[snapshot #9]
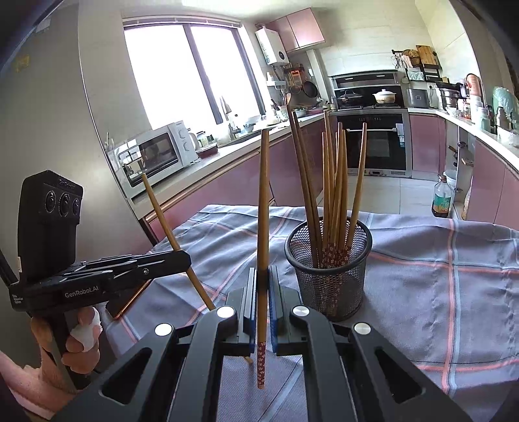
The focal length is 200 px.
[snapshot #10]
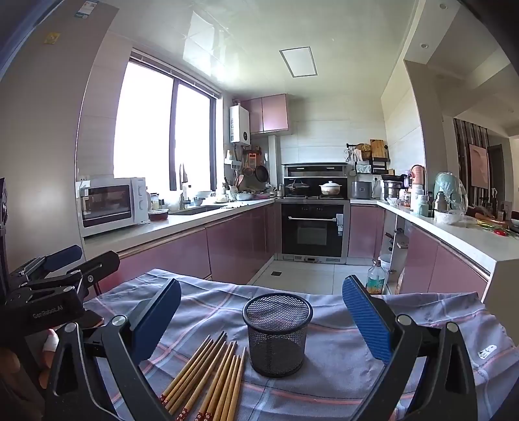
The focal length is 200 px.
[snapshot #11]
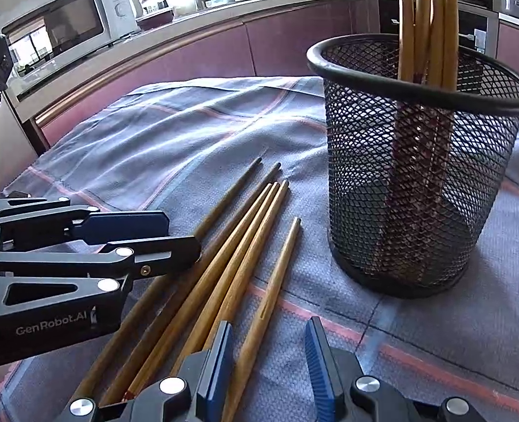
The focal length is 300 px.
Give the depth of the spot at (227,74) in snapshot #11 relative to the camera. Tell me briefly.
88.7cm, roughly.
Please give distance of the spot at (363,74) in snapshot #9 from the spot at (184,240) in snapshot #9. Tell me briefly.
It comes to 261.5cm.
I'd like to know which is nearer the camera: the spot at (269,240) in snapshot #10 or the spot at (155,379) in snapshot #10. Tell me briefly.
The closer one is the spot at (155,379) in snapshot #10.
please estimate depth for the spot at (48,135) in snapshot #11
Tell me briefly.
Roughly 50.3cm from the viewpoint.
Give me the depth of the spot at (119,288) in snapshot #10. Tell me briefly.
40.9cm.
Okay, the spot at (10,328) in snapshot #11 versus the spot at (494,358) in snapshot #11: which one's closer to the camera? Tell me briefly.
It looks like the spot at (10,328) in snapshot #11 is nearer.
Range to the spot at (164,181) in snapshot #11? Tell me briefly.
21.9cm, roughly.
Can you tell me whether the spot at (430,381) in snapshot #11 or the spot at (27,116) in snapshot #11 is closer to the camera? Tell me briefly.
The spot at (430,381) in snapshot #11 is nearer.
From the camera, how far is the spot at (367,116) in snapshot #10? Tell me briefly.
221.6cm.
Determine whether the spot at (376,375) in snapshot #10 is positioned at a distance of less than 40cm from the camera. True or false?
true
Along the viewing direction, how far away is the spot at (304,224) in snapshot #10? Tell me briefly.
Its depth is about 231.9cm.
